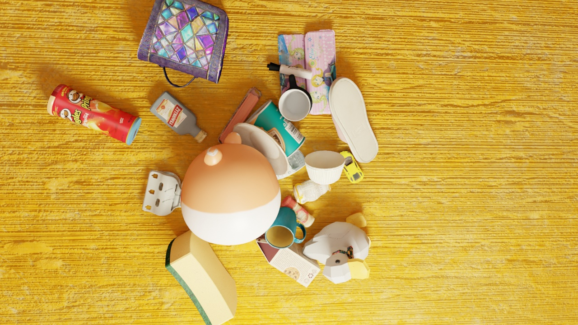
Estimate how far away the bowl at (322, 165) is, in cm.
118.8
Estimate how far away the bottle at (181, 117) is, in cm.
114.3
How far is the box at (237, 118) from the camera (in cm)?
116.0
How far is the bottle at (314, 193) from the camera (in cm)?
121.9
